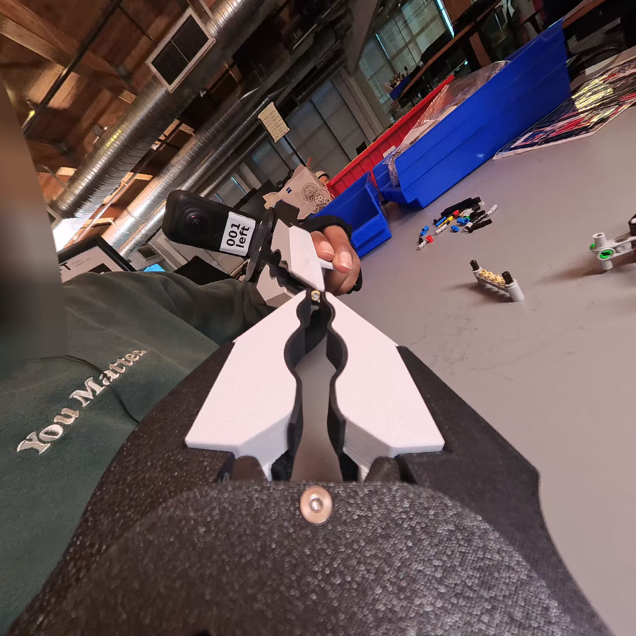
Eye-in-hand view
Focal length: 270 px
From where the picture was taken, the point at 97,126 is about 336.2 centimetres away.
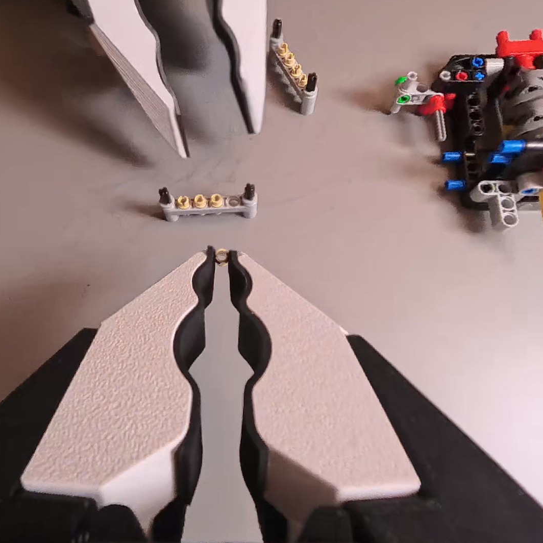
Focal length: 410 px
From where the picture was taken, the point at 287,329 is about 9.7 centimetres away.
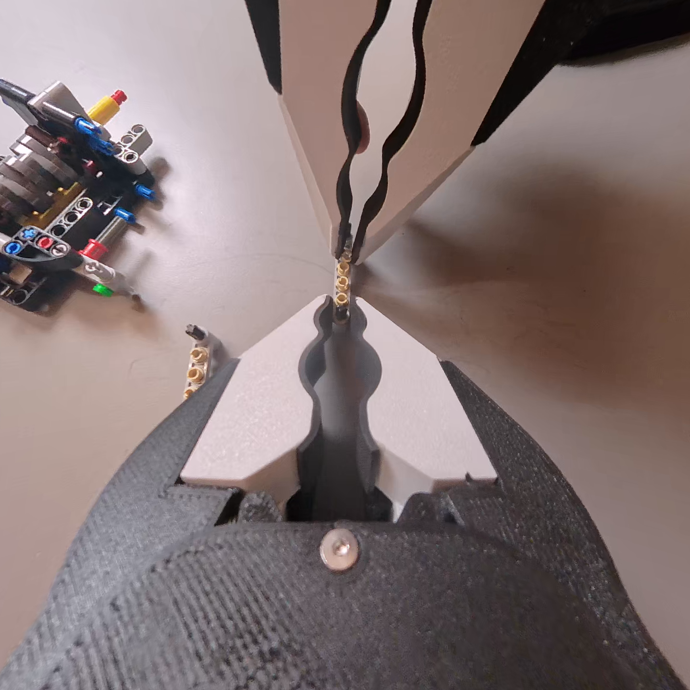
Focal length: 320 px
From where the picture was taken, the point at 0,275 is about 14.2 centimetres away.
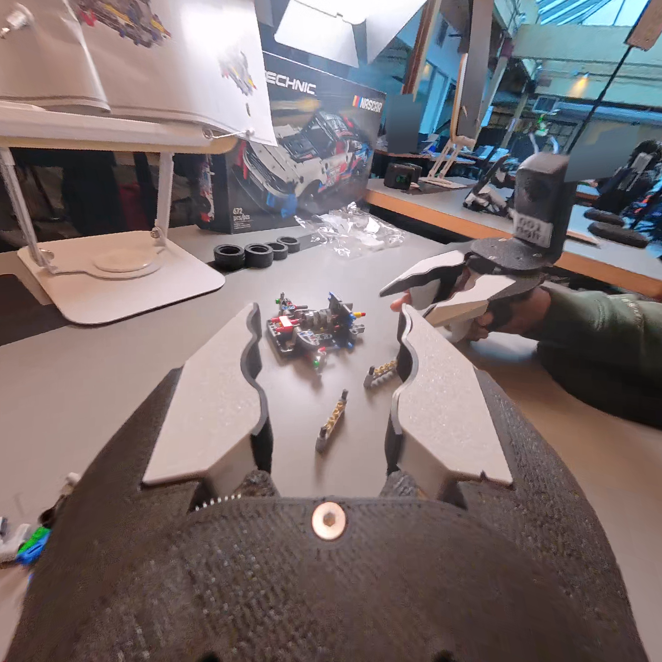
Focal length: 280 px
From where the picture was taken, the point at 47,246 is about 36.7 centimetres away.
